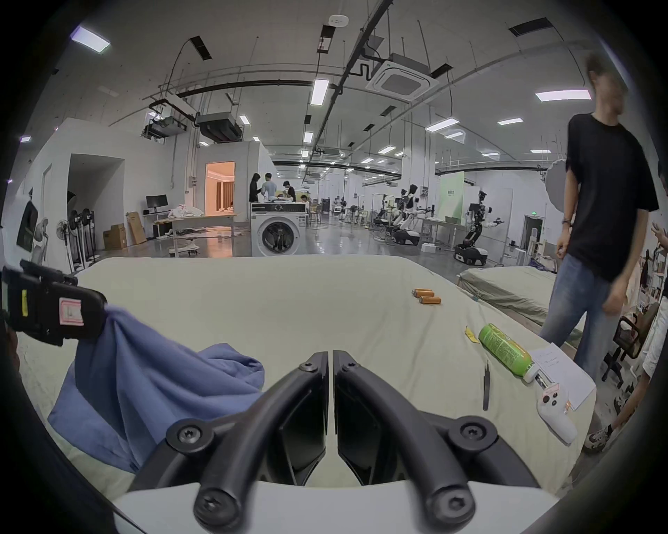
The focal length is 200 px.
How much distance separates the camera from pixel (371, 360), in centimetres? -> 33.9
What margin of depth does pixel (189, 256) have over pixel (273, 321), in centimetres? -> 238.4
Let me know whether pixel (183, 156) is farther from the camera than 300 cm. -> Yep.
